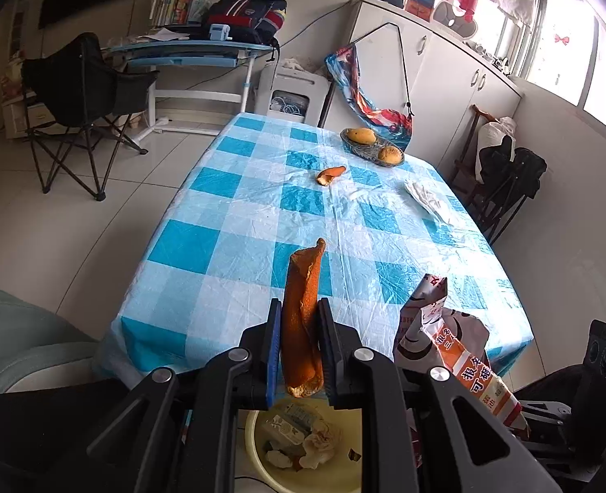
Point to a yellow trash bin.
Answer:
[330,483]

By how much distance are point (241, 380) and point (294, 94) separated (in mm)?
1350

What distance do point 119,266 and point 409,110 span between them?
1480mm

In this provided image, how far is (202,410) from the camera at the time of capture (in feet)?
0.17

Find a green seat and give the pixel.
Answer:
(16, 337)

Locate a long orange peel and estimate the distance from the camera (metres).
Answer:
(302,304), 0.111 metres

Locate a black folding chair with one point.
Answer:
(81, 99)

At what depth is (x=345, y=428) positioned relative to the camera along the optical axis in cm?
39.5

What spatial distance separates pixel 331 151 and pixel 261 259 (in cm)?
30.3

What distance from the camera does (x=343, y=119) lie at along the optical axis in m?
1.22

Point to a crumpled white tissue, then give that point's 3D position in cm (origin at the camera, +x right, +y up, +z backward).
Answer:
[427,196], at (22.0, 8.6, -39.6)

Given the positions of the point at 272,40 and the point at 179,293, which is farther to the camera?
the point at 272,40

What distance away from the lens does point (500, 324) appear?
232mm

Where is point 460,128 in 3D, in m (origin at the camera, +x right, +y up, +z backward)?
(0.968, 0.716, -1.190)

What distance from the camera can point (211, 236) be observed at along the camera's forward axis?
0.23 meters

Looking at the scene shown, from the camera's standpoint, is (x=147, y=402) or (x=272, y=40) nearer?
(x=147, y=402)

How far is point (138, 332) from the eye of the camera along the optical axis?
145 mm

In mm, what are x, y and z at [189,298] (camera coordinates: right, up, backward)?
(-86, -40, -175)

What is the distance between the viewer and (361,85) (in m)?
1.07

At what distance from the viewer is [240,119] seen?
1.474ft

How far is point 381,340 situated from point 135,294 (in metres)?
0.20

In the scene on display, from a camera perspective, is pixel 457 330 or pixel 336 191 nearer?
pixel 457 330
